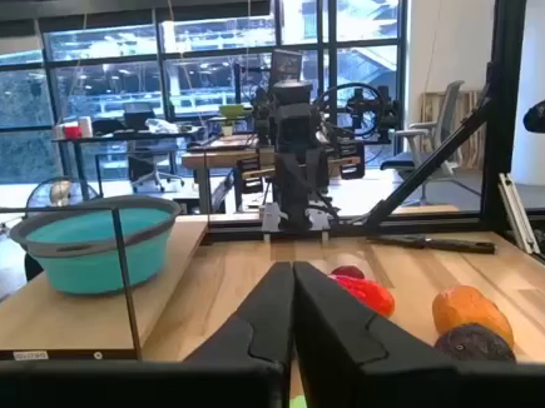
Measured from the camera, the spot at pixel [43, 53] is 4.3 meters away.
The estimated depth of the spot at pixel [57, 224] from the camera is 0.5 meters.
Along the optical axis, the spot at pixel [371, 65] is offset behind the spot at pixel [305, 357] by 4.2 meters.
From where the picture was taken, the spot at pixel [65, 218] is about 0.5 meters away.
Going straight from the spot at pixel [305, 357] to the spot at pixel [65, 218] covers 0.5 meters.
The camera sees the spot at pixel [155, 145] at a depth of 4.3 meters.
